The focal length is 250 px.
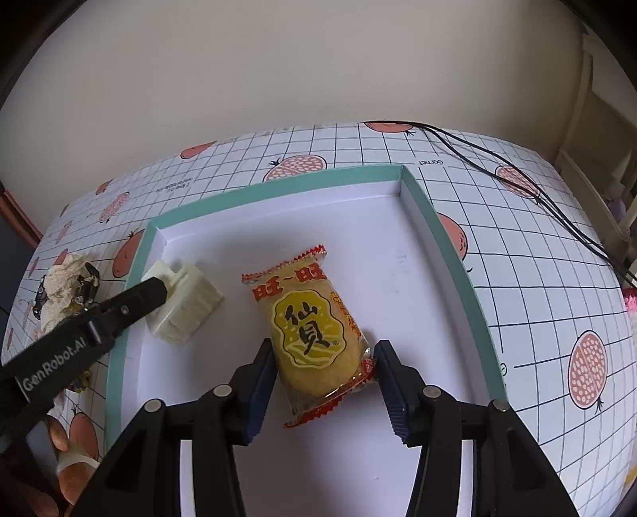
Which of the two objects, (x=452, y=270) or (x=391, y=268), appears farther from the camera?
(x=391, y=268)

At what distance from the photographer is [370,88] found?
27.7cm

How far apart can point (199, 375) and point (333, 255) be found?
0.398ft

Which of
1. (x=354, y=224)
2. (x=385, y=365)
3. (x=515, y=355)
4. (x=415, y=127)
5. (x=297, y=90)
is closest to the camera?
(x=385, y=365)

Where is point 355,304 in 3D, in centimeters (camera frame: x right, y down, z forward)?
(2.0, 1.5, 14.8)

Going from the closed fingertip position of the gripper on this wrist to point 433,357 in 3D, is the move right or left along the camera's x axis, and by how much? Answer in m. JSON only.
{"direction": "right", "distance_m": 0.062}

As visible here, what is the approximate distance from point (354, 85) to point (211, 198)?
27.8 centimetres

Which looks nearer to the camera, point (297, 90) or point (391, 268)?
point (391, 268)

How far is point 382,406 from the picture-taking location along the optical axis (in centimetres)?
11.6

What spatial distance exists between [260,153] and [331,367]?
268mm

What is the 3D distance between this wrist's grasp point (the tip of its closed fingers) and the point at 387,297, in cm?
5.0

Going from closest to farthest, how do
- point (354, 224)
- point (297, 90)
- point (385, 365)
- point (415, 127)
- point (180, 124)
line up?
point (385, 365) → point (354, 224) → point (415, 127) → point (297, 90) → point (180, 124)

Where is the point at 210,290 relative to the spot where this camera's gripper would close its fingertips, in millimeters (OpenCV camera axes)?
(-73, -30, 16)

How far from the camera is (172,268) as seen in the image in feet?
0.60

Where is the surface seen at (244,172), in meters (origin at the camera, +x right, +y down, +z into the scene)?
(-0.088, -0.122, 0.248)

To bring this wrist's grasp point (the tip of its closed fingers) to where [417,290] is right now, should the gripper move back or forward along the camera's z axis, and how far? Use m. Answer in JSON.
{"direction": "forward", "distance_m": 0.019}

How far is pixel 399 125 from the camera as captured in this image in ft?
0.89

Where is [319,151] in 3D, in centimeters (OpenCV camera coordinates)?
(-0.3, -14.6, 25.0)

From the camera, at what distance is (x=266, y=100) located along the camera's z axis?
0.30m

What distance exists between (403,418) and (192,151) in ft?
1.38

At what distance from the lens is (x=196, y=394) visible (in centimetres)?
12.8

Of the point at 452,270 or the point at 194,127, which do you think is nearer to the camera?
the point at 452,270

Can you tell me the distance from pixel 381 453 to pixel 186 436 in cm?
9.5

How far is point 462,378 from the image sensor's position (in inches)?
4.55

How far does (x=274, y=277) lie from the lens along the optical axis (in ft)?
0.41

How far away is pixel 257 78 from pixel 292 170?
0.21 meters

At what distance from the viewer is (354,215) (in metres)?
0.19
